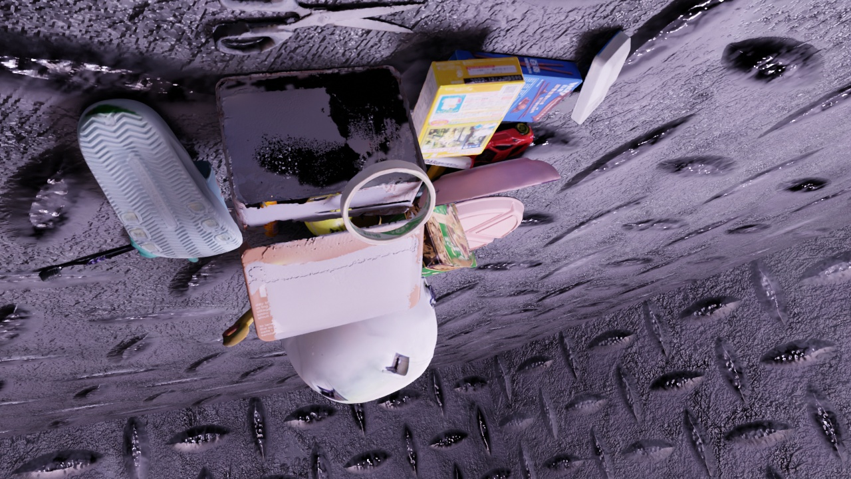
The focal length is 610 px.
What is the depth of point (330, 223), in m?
0.783
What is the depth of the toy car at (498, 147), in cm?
77.3
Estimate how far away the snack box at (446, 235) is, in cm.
93.1
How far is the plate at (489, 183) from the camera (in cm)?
82.1
